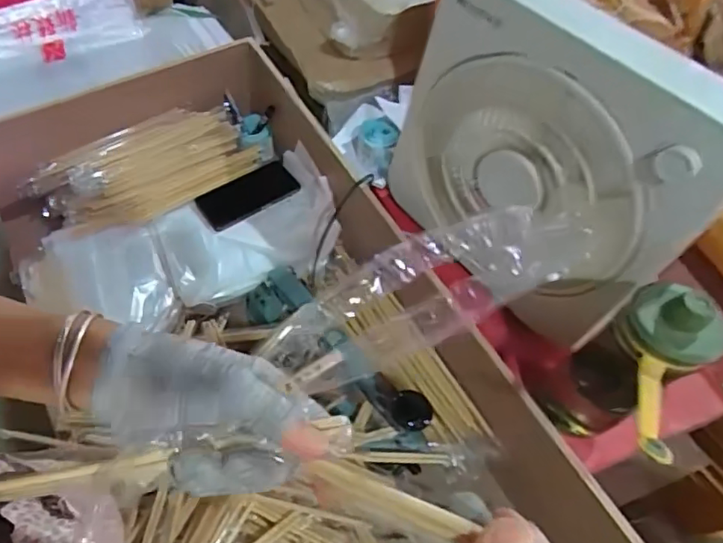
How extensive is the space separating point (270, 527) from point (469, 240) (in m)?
0.41

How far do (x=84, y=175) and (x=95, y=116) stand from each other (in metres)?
0.10

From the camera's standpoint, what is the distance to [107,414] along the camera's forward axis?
282 millimetres

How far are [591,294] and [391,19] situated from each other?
1035 mm

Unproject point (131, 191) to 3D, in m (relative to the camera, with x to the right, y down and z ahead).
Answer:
(-0.381, -0.133, 0.879)

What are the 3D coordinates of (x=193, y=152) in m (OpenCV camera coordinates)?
(-0.285, -0.202, 0.919)

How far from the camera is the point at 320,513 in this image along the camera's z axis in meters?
0.64

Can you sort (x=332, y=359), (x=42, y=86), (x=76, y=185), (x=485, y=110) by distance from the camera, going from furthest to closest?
(x=42, y=86) → (x=76, y=185) → (x=485, y=110) → (x=332, y=359)

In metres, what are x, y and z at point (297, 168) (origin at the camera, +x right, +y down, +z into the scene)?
(-0.111, -0.172, 0.940)

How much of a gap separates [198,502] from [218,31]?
3.679 feet

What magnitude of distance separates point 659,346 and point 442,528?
13.18 inches

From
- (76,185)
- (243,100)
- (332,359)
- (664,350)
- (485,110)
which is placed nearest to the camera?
(332,359)

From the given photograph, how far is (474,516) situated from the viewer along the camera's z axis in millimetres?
266

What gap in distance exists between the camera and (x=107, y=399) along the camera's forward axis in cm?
27.9

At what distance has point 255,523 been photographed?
0.65 meters

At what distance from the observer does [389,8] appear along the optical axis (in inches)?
55.96

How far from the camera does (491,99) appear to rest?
2.100 feet

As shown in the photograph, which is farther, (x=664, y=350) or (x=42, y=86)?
(x=42, y=86)

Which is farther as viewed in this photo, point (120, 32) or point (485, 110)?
point (120, 32)

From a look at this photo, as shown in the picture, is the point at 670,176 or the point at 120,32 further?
the point at 120,32

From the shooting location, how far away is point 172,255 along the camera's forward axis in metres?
0.84

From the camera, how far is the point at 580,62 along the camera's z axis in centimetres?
55.1

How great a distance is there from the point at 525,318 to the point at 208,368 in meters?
0.54
